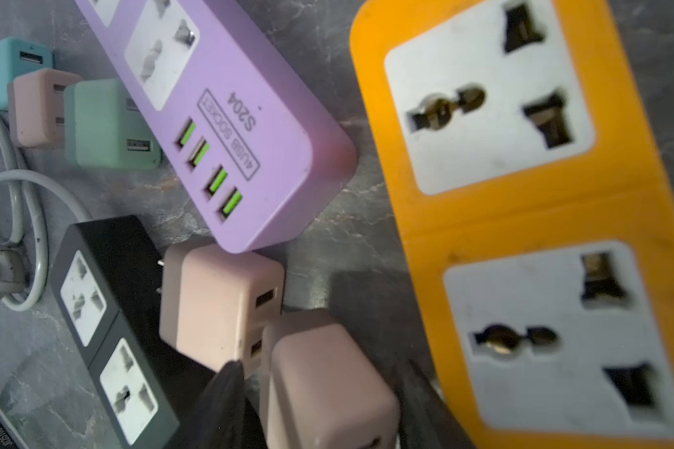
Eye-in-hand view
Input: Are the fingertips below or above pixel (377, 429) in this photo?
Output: above
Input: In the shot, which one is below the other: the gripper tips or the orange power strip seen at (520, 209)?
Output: the gripper tips
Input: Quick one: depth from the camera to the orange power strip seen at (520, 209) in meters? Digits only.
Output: 0.068
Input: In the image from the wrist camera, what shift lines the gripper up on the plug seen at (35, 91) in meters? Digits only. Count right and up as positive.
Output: [-0.163, 0.050]
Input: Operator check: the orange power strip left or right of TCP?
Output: right
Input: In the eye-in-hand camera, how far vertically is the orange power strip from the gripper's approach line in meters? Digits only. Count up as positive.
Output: 0.054
